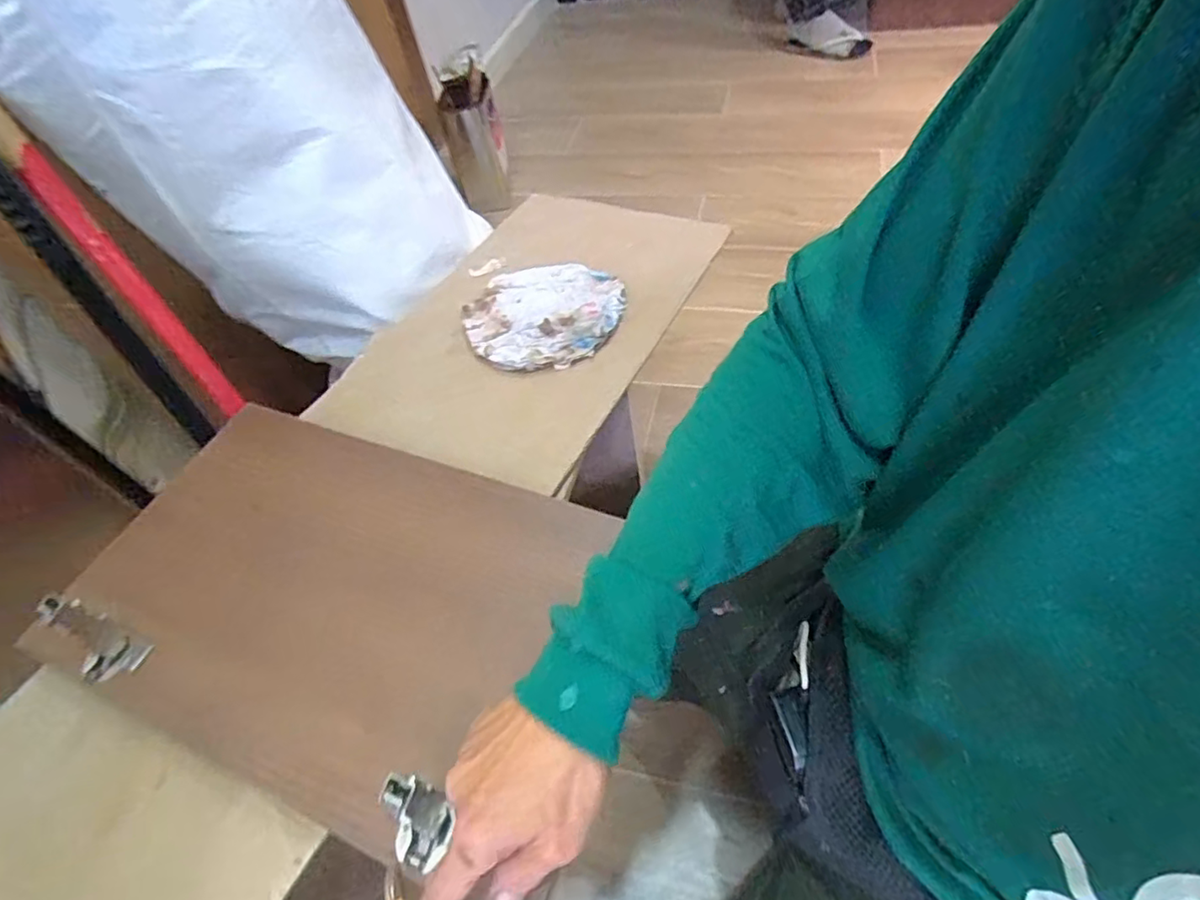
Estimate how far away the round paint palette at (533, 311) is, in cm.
66.9
